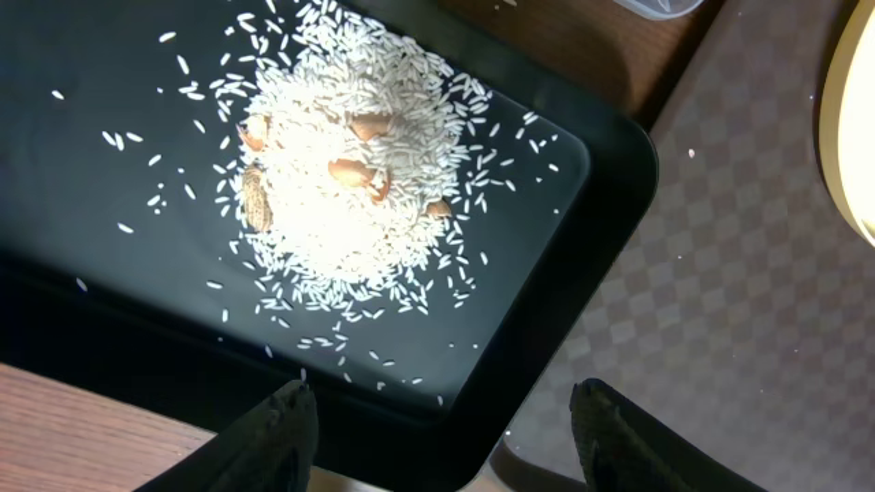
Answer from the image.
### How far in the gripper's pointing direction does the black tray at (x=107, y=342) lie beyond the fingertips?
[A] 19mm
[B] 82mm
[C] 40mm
[B]

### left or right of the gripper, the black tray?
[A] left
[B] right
[A]

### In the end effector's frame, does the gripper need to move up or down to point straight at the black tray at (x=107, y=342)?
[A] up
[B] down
[B]

